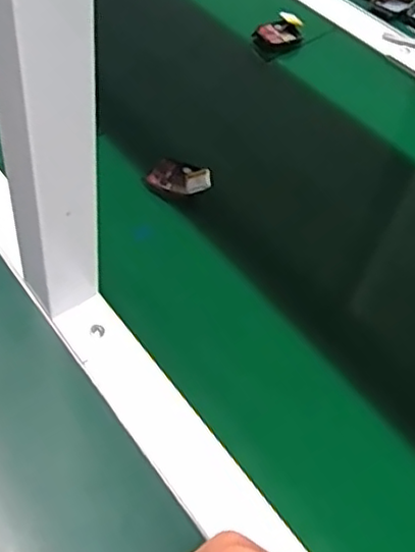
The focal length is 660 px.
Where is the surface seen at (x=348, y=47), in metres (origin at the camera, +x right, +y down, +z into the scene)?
(0.142, -0.234, 0.672)

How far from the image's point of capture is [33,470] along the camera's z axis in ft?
1.265

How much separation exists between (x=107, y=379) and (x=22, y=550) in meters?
0.110

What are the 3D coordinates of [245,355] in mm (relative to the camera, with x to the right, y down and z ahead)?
(25, 56, 481)

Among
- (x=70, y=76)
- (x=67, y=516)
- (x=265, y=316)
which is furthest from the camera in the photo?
(x=265, y=316)

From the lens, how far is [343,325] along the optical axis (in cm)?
95.3

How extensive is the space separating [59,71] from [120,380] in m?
0.209

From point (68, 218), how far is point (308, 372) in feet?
0.665

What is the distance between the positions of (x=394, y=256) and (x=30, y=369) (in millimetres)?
588

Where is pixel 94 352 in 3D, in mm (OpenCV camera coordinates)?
(-76, 51, 436)

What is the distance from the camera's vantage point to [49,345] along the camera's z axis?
1.397 ft

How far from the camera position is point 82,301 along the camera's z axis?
1.470ft

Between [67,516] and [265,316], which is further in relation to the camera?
[265,316]

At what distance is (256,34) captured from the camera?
66.6 cm

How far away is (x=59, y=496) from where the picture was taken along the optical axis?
379mm

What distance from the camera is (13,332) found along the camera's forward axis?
0.428m

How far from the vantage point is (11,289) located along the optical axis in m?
0.441

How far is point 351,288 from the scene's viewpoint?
90.1 cm

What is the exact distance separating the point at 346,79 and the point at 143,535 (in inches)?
19.17

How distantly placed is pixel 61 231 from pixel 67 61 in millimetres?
115

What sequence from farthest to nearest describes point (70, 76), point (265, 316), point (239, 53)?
point (239, 53), point (265, 316), point (70, 76)

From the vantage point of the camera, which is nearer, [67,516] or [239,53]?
[67,516]
